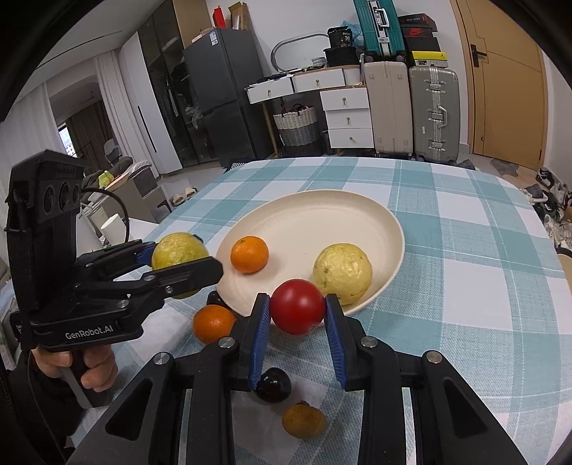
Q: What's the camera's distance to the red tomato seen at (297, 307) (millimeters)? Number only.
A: 111
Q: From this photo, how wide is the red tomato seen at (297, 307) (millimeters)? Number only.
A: 31
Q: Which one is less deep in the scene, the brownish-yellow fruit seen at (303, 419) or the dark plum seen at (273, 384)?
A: brownish-yellow fruit
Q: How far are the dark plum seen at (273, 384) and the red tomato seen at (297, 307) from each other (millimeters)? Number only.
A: 68
